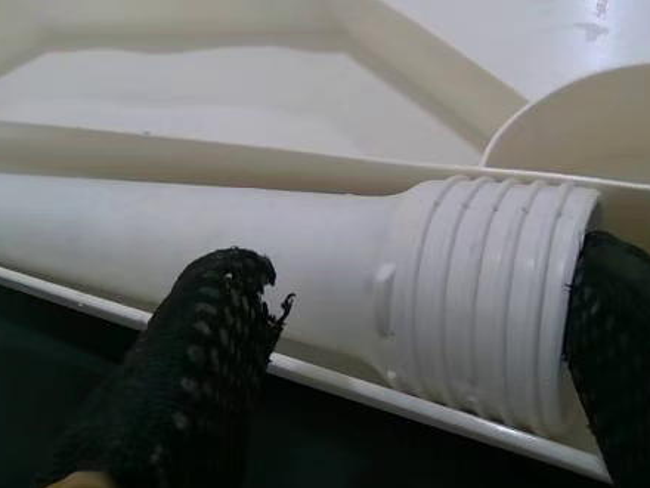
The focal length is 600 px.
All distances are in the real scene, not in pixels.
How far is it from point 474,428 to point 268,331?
0.04 meters

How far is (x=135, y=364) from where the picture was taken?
0.220 ft

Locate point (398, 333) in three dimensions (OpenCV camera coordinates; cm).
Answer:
(1.2, 1.5, 10.0)

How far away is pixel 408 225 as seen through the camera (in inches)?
3.93

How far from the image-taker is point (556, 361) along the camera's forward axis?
0.09m

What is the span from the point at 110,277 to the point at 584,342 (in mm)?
108

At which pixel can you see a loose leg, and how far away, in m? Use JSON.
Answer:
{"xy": [185, 237], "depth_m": 0.132}

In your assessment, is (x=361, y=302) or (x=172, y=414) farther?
(x=361, y=302)

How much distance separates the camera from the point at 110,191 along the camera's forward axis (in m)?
0.15

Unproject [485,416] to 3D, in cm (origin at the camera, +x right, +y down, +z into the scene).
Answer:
(2.5, 2.7, 9.3)

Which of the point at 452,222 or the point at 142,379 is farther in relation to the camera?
the point at 452,222

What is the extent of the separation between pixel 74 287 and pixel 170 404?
0.10 m

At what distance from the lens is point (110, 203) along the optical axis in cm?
14.6

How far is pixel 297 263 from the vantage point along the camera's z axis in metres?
0.11

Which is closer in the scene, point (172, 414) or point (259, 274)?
point (172, 414)

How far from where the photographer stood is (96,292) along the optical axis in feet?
0.50

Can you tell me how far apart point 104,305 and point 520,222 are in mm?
97

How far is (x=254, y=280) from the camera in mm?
92
